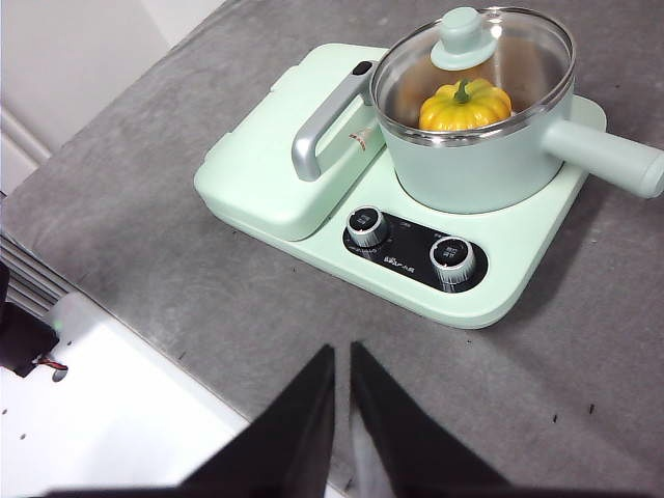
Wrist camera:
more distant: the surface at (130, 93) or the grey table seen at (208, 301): the surface at (130, 93)
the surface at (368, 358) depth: 11 centimeters
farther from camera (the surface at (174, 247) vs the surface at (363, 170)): the surface at (174, 247)
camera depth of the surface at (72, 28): 132 centimeters
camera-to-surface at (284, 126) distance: 50 centimeters
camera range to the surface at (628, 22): 56 centimeters
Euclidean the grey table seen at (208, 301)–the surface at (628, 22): 59 centimeters
